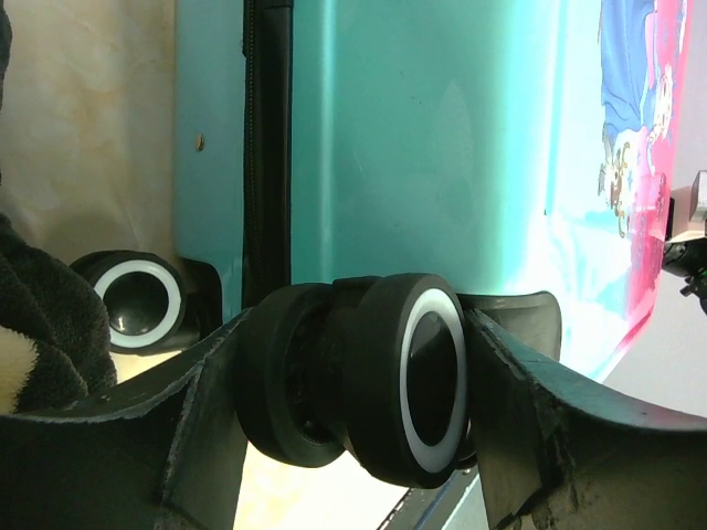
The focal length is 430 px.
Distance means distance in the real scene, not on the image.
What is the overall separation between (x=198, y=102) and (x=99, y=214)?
8.6cm

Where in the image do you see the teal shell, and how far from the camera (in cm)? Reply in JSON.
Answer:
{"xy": [442, 144], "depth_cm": 14.1}

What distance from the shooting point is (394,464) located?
3.89 inches

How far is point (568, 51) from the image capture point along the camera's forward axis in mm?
147

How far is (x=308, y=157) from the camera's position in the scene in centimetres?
17.3

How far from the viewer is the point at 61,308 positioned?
0.517 feet

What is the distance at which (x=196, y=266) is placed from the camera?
26.4 centimetres

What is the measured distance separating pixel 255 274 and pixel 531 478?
0.475 ft

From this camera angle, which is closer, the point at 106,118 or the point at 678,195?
the point at 106,118

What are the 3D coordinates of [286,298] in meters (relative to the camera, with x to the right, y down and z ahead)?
(-0.020, 0.009, 0.119)

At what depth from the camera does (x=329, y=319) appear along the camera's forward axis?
0.395 feet

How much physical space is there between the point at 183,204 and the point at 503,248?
0.658ft

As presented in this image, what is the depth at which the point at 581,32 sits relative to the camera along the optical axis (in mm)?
154

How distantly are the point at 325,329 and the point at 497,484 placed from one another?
5.7 centimetres

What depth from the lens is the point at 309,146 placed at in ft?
0.562

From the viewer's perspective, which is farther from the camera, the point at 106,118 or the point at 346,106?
the point at 106,118

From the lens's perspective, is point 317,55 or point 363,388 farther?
point 317,55

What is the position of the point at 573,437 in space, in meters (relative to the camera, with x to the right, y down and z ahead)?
(0.032, 0.026, 0.063)
